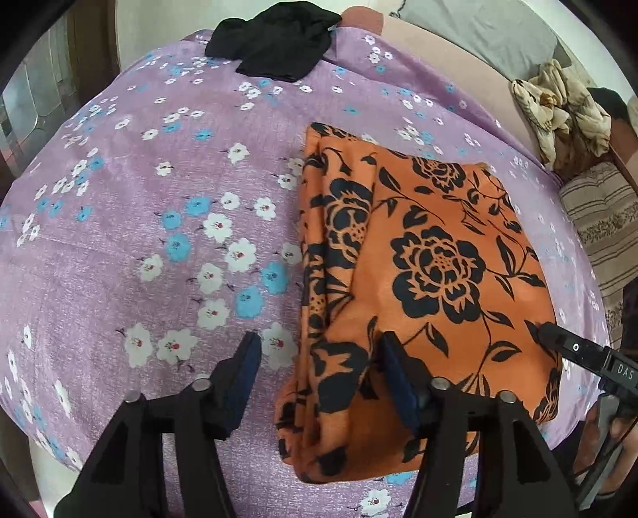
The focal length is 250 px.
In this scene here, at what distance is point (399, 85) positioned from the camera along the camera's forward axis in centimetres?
40.3

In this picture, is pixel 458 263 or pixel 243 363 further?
pixel 458 263

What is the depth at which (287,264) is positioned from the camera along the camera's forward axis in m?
0.167

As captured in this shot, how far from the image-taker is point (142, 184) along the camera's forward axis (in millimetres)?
169

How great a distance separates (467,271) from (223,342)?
16.3cm

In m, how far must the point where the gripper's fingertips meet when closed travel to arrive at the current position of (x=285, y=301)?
0.036

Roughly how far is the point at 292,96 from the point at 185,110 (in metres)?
0.154

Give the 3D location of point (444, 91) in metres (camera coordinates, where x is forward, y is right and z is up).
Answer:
(0.394, 0.290, 0.417)

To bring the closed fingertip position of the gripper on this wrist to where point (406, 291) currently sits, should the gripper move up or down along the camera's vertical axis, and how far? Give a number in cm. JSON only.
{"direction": "up", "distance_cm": 2.5}

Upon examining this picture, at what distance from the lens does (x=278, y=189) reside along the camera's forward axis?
0.197 m

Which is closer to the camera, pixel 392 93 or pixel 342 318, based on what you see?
pixel 342 318

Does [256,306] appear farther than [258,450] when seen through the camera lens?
Yes

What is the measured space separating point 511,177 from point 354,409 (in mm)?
555

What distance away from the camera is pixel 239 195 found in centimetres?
18.5

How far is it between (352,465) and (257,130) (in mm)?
296

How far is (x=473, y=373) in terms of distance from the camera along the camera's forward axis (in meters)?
0.108

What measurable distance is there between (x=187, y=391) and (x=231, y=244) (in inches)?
4.47

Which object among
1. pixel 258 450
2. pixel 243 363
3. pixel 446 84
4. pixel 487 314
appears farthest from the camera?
pixel 446 84

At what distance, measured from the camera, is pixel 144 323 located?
0.399 ft

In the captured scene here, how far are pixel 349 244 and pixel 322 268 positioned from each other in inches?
0.80

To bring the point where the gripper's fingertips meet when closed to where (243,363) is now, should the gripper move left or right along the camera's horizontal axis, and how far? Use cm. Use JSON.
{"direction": "left", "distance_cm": 3.0}

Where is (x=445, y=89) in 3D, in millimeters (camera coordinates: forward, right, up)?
(390, 290, 421)

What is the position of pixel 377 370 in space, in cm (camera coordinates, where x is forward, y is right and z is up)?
(10.6, 2.7, -4.5)

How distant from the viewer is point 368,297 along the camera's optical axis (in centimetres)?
12.3

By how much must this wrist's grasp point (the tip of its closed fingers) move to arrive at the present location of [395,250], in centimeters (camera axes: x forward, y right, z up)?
(1.0, 4.6, 4.8)

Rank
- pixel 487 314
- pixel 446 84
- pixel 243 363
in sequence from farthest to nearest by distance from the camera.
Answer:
1. pixel 446 84
2. pixel 487 314
3. pixel 243 363

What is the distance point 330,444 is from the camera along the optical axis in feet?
0.275
